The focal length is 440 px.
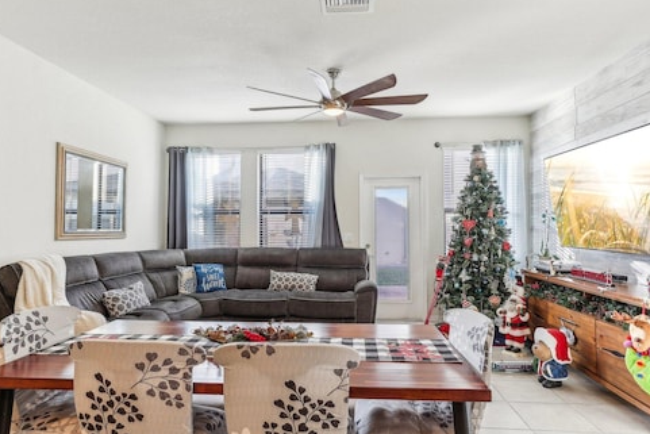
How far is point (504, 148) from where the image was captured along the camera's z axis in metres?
5.86

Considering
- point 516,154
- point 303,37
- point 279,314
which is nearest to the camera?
point 303,37

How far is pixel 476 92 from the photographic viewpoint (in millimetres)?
4872

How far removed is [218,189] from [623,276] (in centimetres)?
477

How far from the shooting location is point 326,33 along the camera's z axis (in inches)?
131

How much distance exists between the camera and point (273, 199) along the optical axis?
20.3 ft

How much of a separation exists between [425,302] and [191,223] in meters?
3.39

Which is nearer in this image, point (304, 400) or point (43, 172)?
point (304, 400)

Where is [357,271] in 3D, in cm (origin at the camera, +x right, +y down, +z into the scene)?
(40, 67, 552)

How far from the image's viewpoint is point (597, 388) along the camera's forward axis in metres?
3.66

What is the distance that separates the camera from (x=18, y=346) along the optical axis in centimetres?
196

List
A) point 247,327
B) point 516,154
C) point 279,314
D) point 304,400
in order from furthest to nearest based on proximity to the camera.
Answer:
point 516,154
point 279,314
point 247,327
point 304,400

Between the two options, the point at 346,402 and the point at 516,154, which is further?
the point at 516,154

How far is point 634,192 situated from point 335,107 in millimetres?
2323

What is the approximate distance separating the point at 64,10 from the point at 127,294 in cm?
242

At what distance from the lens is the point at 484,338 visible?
6.43 ft

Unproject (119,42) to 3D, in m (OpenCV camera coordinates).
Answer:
(-1.62, -1.37, 3.46)

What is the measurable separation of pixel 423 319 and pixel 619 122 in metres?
3.25

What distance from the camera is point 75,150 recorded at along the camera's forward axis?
4222 millimetres

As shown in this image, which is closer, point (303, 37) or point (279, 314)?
point (303, 37)

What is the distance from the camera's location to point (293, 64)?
3920 mm

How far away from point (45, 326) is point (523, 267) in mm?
5425

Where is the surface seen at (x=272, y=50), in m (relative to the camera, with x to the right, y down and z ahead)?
(-0.44, -1.37, 3.63)
